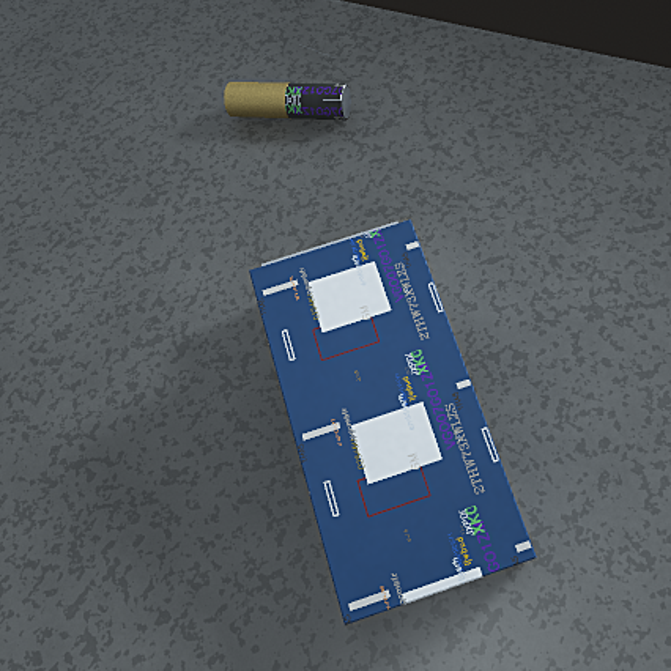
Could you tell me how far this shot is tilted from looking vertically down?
Approximately 33 degrees
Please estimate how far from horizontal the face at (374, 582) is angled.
Approximately 14 degrees
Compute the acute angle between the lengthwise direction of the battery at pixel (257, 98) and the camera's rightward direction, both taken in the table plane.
Approximately 13 degrees
